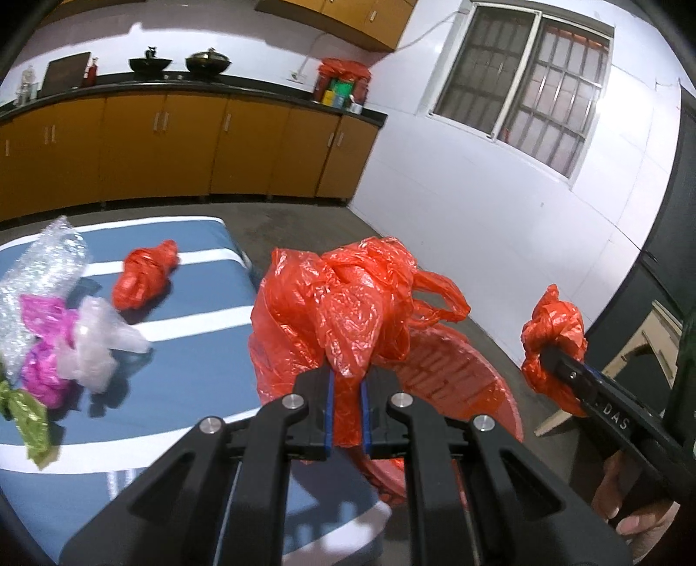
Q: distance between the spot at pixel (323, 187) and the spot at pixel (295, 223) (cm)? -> 46.2 cm
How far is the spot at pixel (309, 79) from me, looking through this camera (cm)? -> 171.0 cm
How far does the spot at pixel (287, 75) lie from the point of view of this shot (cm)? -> 159.8 cm
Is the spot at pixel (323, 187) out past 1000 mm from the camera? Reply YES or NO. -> YES
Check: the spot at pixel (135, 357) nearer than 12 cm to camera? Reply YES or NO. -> NO
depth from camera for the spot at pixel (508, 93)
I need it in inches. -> 42.6 in
